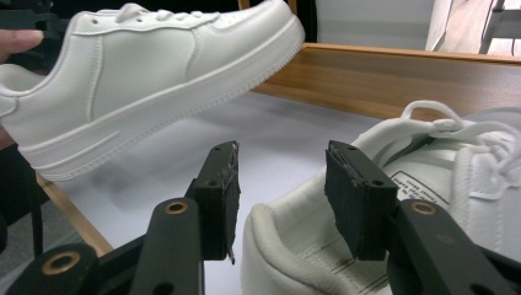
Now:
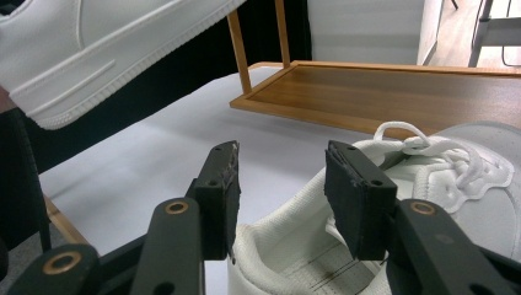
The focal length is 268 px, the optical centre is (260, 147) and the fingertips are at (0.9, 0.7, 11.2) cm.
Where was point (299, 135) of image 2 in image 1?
[309, 119]
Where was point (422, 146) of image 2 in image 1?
[449, 130]
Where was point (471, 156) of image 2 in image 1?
[516, 139]
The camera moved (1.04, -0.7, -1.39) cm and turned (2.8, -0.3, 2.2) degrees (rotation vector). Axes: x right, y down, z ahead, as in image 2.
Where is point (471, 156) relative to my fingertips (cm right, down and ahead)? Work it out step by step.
Same point in image 1: (516, 139)
Lens distortion: small
With the camera's turn undone = (516, 139) rotated by (-2.8, 0.3, -2.2) degrees = (518, 142)
Shift in x = 518 - 471 = 47 px
Pixels from centre = 518 - 260 = 258 px
Depth = (focal length * move right - pixels from centre * move ahead) / shift = (268 * 1.04 - 258 * (-1.39)) / 47 = (278.72 - (-358.62)) / 47 = 637.34 / 47 = 13.6 cm
Right of the camera = (x - centre x) * depth / focal length = (471 - 260) * 13.6 / 268 = 10.7 cm
Down from the camera = (y - centre y) * depth / focal length = (156 - 147) * 13.6 / 268 = 0.5 cm
Offset = (right, down, depth) - fingertips = (10.7, 0.5, 13.6) - (0.9, 0.7, 11.2) = (9.8, -0.2, 2.4) cm
Between the fingers? no
